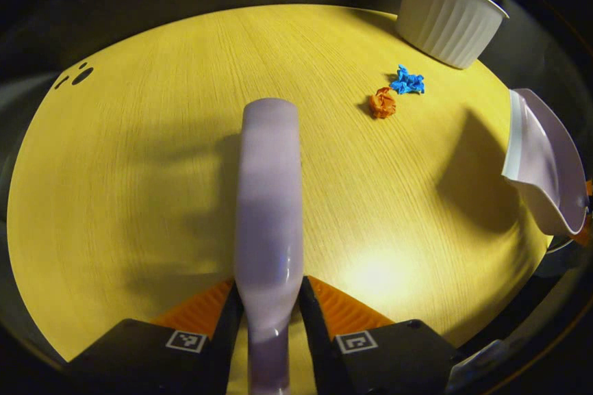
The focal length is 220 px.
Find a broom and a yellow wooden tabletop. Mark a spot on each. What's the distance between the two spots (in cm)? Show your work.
Broom: pixel (270, 207), depth ≈ 11.1 cm
Yellow wooden tabletop: pixel (140, 172), depth ≈ 16.9 cm
Gap in the image plane ≈ 11.7 cm
Depth gap = 16.9 - 11.1 = 5.8 cm
Distance = sqrt(gap in the image plane^2 + depth gap^2) = sqrt(11.7^2 + 5.8^2) = 13.1 cm
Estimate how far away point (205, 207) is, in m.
0.164
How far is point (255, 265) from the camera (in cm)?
10.4
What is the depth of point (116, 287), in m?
0.137
